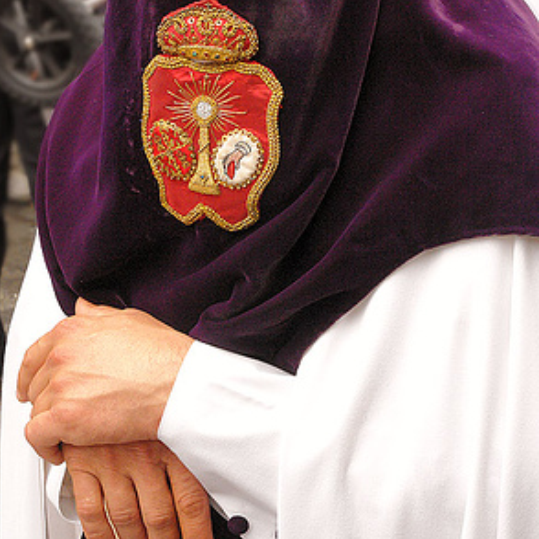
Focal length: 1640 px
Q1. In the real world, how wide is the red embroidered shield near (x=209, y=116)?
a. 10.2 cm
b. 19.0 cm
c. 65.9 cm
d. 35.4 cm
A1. a

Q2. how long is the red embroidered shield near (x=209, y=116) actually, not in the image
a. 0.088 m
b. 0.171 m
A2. b

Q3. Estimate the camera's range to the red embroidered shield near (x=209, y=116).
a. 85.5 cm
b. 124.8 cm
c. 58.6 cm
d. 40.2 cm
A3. b

